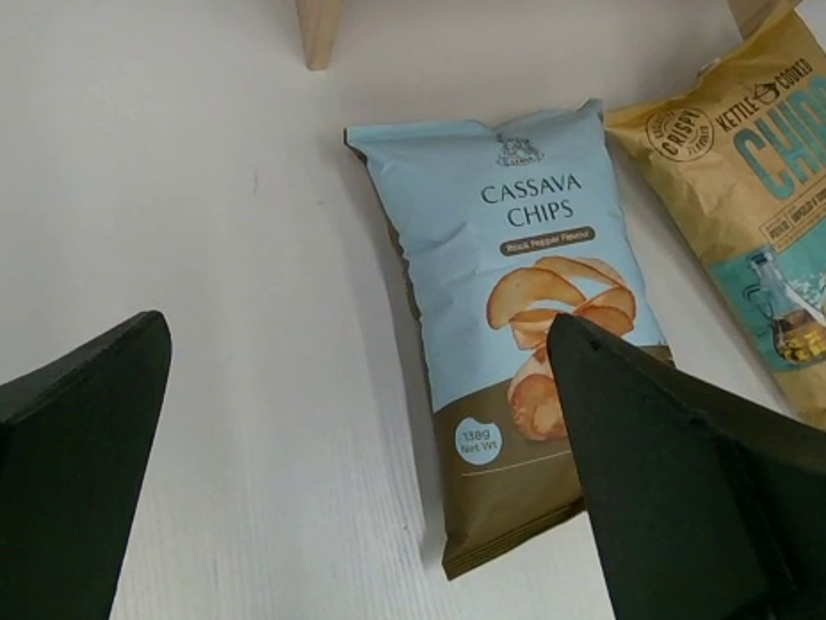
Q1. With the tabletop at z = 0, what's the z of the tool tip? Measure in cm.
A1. Approximately 30.2 cm.

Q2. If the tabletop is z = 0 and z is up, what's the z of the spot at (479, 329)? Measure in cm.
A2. Approximately 7.3 cm.

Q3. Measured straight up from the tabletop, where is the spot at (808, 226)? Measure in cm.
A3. Approximately 7.3 cm.

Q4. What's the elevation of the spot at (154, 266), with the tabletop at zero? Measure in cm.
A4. Approximately 0.0 cm.

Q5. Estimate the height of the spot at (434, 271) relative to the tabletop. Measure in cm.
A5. Approximately 6.2 cm.

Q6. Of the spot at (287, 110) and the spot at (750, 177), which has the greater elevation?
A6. The spot at (750, 177).

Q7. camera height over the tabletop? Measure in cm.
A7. Approximately 44.8 cm.

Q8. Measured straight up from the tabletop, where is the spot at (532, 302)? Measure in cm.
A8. Approximately 7.9 cm.

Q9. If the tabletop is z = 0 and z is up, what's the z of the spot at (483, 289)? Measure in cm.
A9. Approximately 7.7 cm.

